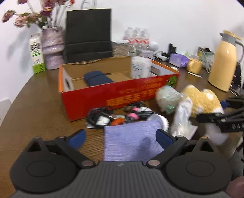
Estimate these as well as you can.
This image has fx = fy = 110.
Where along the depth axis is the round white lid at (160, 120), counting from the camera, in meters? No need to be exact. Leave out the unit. 0.18
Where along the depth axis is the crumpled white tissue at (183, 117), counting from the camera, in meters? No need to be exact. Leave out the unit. 0.17
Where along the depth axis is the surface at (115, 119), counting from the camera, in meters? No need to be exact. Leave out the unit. 0.22
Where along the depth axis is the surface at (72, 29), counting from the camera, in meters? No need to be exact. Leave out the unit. 0.48
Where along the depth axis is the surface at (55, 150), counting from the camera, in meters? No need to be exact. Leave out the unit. 0.08
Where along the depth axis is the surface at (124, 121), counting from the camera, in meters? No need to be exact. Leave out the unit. 0.22
